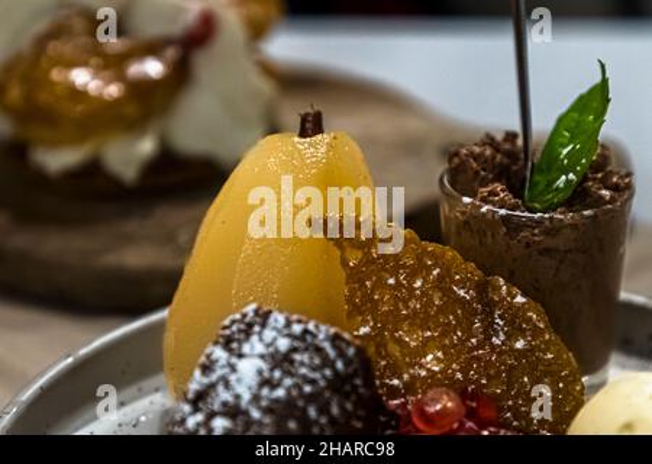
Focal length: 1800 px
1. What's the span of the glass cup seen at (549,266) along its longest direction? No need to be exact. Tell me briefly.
It's 7 cm long.
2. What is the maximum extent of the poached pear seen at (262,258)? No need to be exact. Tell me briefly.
9 cm or so.
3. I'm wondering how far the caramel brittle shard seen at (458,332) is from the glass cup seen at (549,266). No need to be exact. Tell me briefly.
About 5 cm apart.
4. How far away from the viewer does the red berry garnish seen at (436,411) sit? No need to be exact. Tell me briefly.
About 48 cm.
